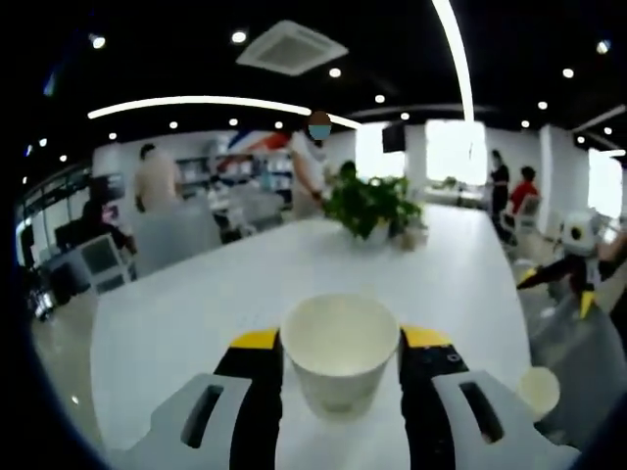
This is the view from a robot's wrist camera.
measured depth of the spot at column 470, row 299 (cm)	44.8
point-to-point distance the spot at column 380, row 298–the spot at column 430, row 273 (cm)	21.3
the spot at column 430, row 273 range from camera (cm)	60.1
depth at the spot at column 230, row 154 (cm)	428.6
the spot at column 380, row 298 rearward offset from the spot at column 319, row 313 (cm)	38.6
